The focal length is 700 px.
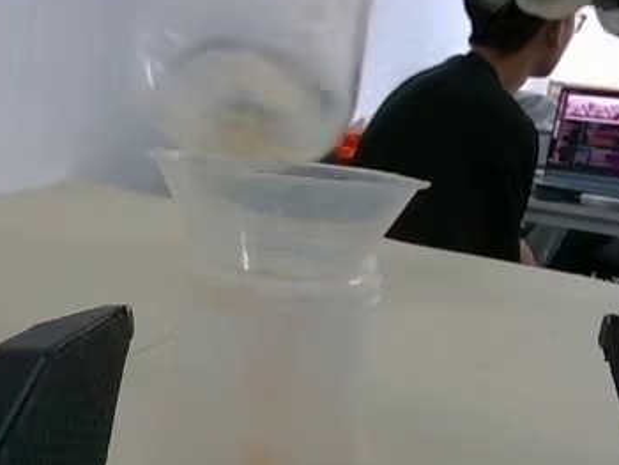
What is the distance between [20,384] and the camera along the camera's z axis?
2.70 inches

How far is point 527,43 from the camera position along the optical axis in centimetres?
104.3

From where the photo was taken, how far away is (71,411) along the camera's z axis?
7.6 centimetres

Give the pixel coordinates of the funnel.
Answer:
[285,211]

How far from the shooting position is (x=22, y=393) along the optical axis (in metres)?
0.067

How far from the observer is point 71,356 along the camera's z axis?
0.255 ft

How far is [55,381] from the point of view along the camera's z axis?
72mm
